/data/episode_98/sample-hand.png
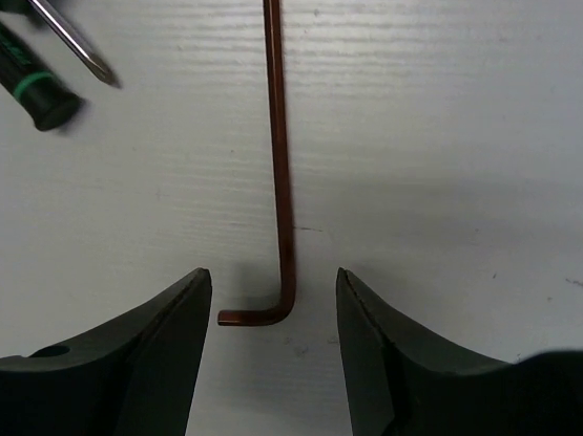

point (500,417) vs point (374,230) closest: point (500,417)
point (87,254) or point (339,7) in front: point (339,7)
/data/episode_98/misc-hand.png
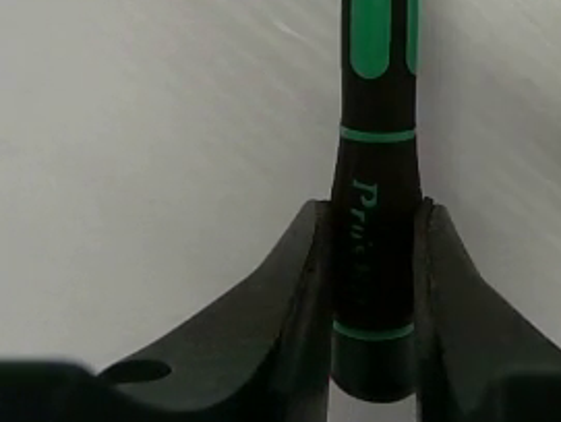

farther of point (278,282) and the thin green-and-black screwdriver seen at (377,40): thin green-and-black screwdriver seen at (377,40)
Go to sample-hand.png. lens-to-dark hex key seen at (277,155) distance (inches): 6.3
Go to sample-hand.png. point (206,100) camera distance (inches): 6.4
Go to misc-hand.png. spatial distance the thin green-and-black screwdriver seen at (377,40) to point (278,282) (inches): 1.8
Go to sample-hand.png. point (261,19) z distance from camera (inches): 6.0
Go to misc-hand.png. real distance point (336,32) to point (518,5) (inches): 1.6
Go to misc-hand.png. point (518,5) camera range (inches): 6.5
